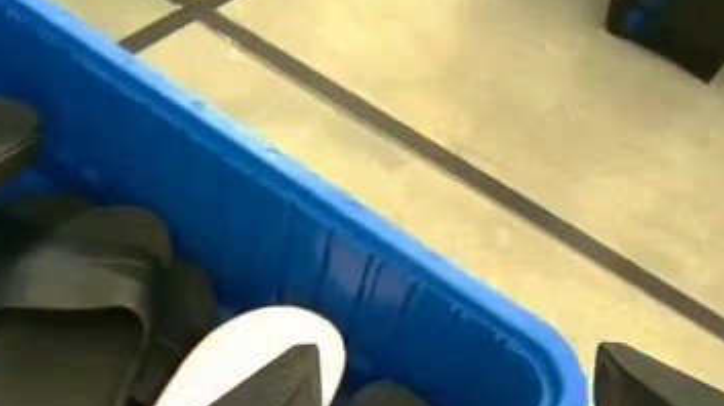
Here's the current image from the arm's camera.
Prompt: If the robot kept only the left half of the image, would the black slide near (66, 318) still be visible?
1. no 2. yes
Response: 2

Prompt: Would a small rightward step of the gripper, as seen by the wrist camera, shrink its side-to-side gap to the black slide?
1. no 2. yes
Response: 1

